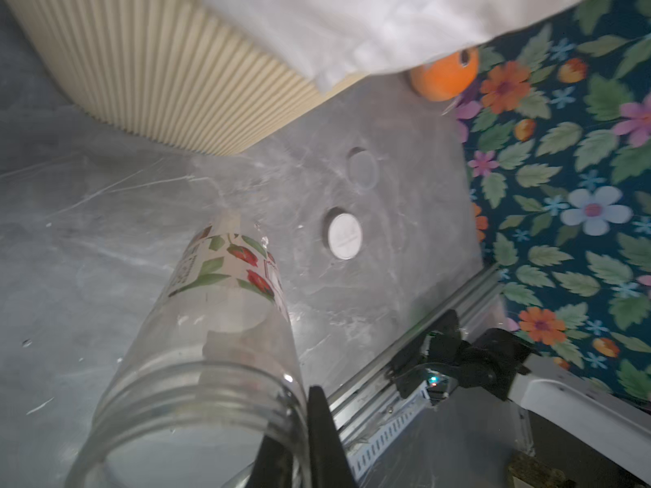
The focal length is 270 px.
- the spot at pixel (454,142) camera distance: 61.9cm
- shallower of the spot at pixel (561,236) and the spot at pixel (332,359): the spot at pixel (332,359)
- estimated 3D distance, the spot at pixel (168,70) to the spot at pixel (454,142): 60.6cm
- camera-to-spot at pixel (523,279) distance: 68.4cm
